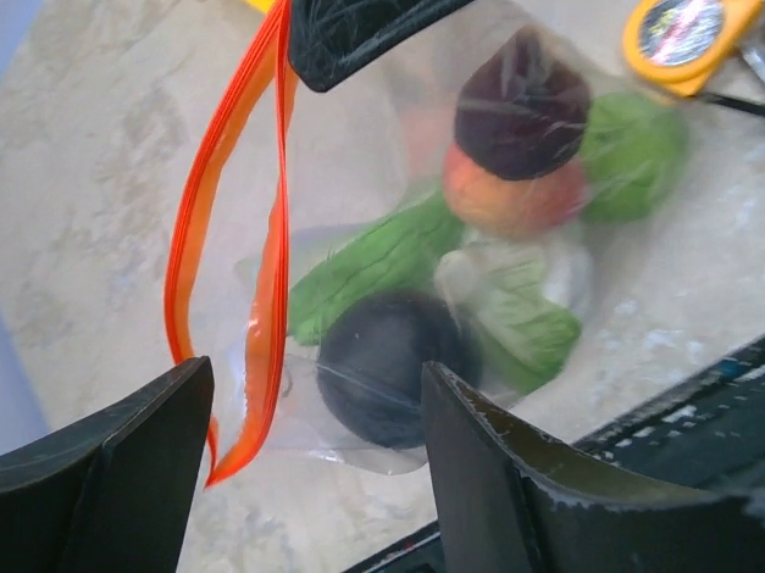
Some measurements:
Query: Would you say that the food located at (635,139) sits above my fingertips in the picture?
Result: Yes.
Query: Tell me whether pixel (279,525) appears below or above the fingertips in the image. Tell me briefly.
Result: In the image, pixel (279,525) is below the fingertips.
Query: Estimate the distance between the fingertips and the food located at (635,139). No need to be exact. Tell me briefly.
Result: Something like 258 millimetres.
